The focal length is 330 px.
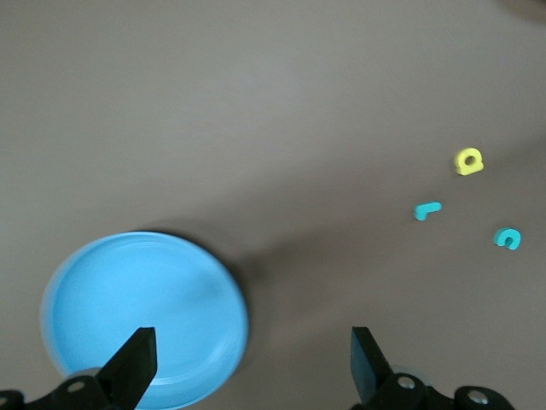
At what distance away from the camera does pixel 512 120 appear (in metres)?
0.33

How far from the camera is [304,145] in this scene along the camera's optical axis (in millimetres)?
329

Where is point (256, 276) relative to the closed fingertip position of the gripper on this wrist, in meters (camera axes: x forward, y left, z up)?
(0.187, 0.010, -0.009)

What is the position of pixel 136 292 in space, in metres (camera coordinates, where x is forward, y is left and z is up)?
(0.343, 0.144, -0.087)

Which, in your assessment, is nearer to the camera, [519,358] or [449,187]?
[449,187]

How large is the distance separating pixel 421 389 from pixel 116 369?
0.10 m

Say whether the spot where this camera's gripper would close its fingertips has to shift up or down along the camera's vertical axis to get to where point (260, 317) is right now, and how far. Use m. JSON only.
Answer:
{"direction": "down", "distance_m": 0.056}

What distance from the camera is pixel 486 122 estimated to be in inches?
13.09

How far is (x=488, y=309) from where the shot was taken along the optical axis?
0.37 metres

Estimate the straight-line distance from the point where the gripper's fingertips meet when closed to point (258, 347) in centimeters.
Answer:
22.1

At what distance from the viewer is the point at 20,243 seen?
334 millimetres

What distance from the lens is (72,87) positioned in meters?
0.31

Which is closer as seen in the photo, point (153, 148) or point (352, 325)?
point (153, 148)

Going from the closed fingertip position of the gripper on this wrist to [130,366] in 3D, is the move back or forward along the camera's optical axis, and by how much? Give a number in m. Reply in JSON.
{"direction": "back", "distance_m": 0.041}

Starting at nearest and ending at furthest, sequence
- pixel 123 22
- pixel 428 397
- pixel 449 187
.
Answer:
pixel 428 397 → pixel 123 22 → pixel 449 187

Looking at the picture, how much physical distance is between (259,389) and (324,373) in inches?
3.00

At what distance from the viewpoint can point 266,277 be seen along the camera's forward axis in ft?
1.15

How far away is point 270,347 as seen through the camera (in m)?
0.37

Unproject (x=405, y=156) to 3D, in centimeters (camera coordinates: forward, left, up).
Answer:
(33.5, -13.2, 5.3)

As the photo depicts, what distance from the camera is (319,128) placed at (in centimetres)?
32.6

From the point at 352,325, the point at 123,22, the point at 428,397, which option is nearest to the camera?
the point at 428,397

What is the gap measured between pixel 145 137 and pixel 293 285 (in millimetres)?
212

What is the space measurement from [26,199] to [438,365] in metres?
0.48

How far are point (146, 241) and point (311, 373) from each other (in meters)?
0.23

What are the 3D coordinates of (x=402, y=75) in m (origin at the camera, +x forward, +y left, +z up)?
(0.320, -0.123, 0.130)

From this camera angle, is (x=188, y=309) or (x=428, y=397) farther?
(x=188, y=309)

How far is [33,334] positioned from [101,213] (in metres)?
0.16
